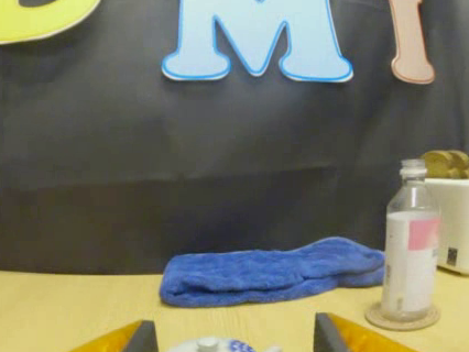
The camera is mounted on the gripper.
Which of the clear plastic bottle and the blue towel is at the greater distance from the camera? The blue towel
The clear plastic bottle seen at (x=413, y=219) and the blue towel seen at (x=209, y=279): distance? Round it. About 11 inches
